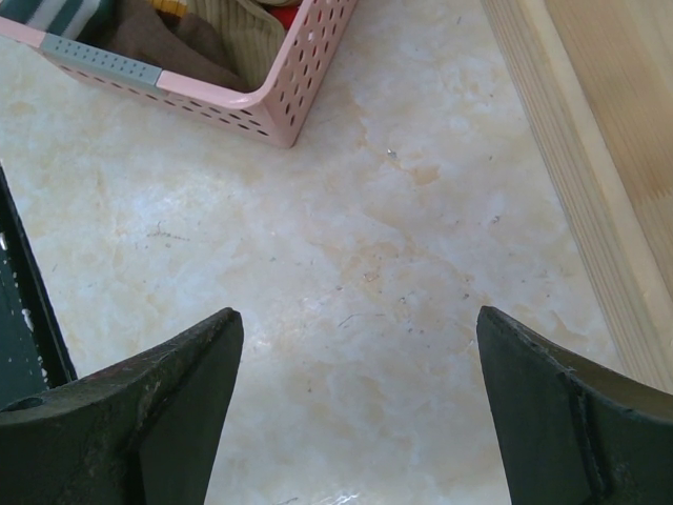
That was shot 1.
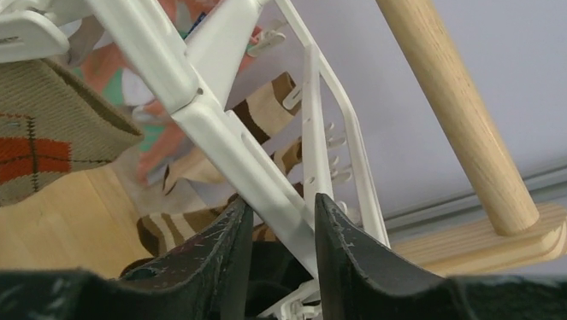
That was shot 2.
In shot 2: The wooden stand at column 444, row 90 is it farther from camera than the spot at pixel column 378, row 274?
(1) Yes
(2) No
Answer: (1)
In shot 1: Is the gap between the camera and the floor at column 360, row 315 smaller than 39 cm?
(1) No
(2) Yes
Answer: (2)
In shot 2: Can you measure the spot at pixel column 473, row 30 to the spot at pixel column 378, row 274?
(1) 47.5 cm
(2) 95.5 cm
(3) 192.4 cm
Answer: (1)
